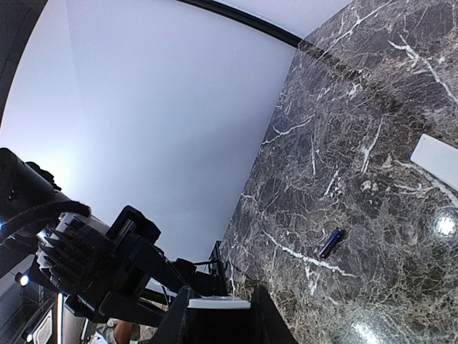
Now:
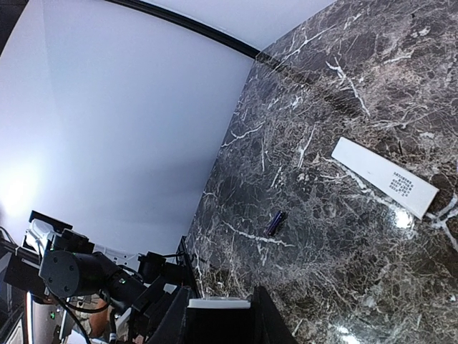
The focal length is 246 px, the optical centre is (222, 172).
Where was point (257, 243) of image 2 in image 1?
[306, 265]
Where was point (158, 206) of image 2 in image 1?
[191, 207]
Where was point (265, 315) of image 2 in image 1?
on the gripper
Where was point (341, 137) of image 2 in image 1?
[423, 135]
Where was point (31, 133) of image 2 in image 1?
[55, 129]
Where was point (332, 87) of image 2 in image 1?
[401, 71]
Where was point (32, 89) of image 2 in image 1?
[56, 83]
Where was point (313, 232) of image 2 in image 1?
[383, 262]
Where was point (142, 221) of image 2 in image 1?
[173, 223]
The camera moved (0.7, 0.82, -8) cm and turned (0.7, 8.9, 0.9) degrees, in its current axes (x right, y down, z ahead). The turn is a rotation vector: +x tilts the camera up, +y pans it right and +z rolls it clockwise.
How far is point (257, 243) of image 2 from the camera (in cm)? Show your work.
In image 1: (306, 265)
Lens distortion: too large to triangulate
Estimated depth ~ 38.6 cm
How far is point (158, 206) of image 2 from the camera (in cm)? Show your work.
In image 1: (191, 207)
Lens distortion: small
Without the rotation = (191, 207) rotated by (-0.7, -8.9, -0.9) degrees = (152, 212)
Shift in x = 152 - 158 = -6 px, too small to triangulate
Estimated depth ~ 83.3 cm
